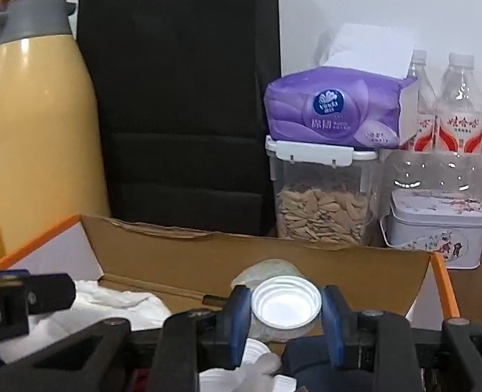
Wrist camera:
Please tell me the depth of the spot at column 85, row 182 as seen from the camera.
40 cm or so.

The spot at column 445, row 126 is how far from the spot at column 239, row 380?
roughly 38 cm

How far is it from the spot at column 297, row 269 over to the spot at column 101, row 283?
It comes to 20 cm.

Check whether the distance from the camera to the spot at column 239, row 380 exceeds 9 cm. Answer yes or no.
yes

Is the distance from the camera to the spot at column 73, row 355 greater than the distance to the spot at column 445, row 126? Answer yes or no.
no

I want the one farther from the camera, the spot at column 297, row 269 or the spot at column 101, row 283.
The spot at column 101, row 283, it's more distant.

